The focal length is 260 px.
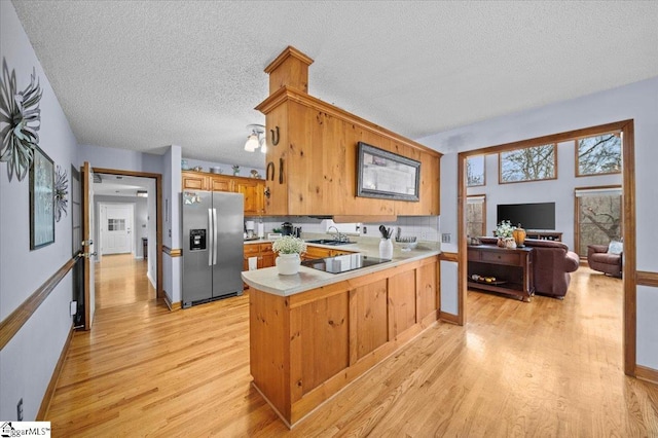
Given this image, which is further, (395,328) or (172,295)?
(172,295)

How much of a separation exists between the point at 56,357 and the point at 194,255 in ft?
6.21

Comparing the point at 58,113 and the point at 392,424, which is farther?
the point at 58,113

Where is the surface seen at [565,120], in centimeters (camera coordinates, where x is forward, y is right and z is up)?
(242, 223, 92)

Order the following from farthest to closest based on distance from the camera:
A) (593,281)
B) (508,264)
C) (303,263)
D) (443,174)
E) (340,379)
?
(593,281), (508,264), (443,174), (303,263), (340,379)

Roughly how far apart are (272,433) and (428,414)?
1026 mm

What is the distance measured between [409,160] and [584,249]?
22.6 ft

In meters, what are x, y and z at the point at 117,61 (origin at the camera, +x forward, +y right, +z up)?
(1.74, -1.43, 1.07)

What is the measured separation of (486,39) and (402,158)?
125 cm

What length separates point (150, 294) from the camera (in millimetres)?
4559

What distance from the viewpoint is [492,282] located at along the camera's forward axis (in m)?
4.34

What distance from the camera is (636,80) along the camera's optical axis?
207cm

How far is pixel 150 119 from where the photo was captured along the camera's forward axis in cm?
278

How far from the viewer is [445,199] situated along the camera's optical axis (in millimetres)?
3318

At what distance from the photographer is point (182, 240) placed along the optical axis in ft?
12.5

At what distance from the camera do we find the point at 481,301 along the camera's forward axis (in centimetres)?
399

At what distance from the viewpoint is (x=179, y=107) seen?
2.47 metres

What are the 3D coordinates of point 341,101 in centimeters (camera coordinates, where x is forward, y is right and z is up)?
(237, 12, 109)

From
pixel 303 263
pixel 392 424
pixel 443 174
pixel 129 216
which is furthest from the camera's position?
pixel 129 216

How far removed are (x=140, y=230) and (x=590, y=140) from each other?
1370 cm

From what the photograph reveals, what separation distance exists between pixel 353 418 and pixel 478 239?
13.9 ft

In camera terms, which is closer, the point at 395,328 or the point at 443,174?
the point at 395,328

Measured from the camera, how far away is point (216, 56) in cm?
168
